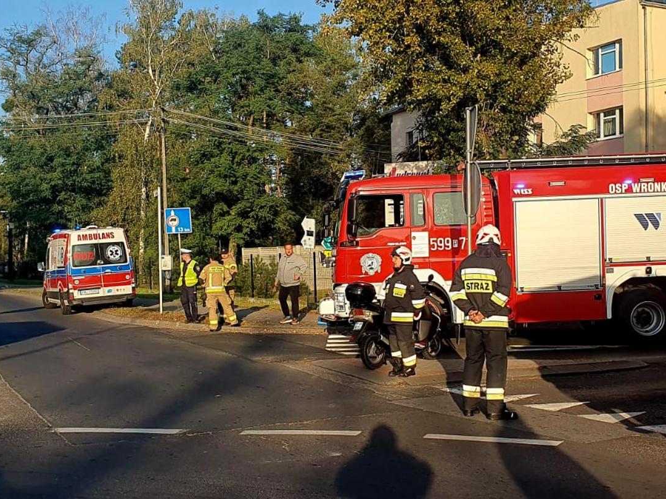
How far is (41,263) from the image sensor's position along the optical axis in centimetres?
2649

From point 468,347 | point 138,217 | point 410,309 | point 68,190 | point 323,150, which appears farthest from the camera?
point 68,190

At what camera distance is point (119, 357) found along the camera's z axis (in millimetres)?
14245

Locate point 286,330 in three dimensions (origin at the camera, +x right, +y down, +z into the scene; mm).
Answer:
(-949, 1657, 17948)

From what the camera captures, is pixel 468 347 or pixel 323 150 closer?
pixel 468 347

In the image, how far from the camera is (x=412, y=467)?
6.43 m

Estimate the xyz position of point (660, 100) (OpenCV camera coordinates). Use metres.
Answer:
(11.79, -5.38, 31.27)

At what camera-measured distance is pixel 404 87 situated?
889 inches

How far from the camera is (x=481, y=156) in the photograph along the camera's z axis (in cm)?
2326

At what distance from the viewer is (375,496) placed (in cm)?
568

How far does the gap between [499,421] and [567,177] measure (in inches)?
244

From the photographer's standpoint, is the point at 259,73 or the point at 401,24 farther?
the point at 259,73

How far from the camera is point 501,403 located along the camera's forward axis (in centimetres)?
828

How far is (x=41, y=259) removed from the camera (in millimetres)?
60467

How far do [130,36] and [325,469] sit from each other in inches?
1748

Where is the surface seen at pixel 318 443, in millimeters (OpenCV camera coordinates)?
(-120, 1621, 7309)

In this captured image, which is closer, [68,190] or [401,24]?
[401,24]

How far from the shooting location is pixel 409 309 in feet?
35.3

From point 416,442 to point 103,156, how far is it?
49.6 metres

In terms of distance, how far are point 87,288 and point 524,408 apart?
17.9 metres

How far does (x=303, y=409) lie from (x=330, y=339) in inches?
263

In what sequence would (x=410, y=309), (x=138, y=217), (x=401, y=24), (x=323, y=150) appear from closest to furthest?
1. (x=410, y=309)
2. (x=401, y=24)
3. (x=138, y=217)
4. (x=323, y=150)

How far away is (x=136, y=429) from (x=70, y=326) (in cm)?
1320
